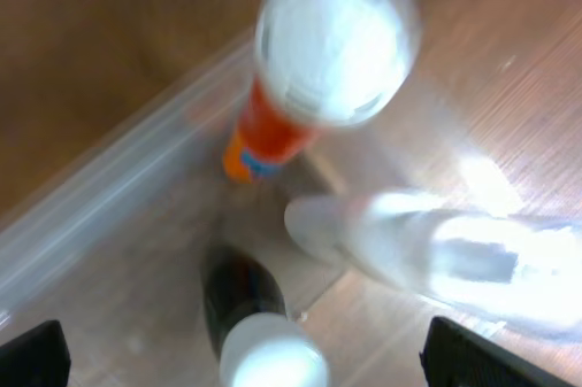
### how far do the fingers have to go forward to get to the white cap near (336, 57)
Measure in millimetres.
Roughly 17 millimetres.

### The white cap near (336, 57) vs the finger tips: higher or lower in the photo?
Higher.

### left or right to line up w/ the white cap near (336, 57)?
Right.

